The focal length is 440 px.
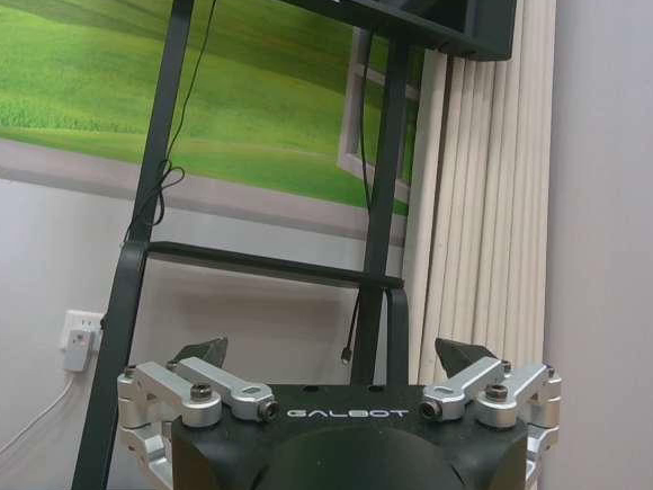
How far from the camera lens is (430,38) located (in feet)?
3.335

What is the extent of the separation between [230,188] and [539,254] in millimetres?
794

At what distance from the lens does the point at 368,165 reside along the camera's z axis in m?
1.160

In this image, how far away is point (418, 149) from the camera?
114.7cm

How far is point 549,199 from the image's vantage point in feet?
3.938

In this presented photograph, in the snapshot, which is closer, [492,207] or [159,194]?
[159,194]

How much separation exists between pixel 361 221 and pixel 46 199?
0.730 m

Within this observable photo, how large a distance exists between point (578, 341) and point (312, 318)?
63.5 cm

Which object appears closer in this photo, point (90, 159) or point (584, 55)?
point (90, 159)

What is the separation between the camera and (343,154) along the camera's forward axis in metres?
1.148

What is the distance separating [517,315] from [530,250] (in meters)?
0.170

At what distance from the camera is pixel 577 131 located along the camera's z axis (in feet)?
3.788

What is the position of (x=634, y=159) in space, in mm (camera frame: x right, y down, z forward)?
(690, -192, 1007)

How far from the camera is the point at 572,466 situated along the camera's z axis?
102.9 centimetres

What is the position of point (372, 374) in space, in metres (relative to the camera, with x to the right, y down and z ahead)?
(0.102, 0.292, 0.998)

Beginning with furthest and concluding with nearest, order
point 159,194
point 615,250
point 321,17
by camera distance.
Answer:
point 321,17, point 615,250, point 159,194

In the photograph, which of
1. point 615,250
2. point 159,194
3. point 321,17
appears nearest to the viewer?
point 159,194

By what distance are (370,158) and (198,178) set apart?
44.3cm

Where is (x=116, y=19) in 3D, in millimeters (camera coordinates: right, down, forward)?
(-485, -521, 995)

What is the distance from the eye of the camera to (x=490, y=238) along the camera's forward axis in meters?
1.098

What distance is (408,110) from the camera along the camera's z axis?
121.5 cm

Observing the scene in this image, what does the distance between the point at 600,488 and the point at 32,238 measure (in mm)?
1331

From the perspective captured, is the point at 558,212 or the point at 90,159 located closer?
the point at 90,159
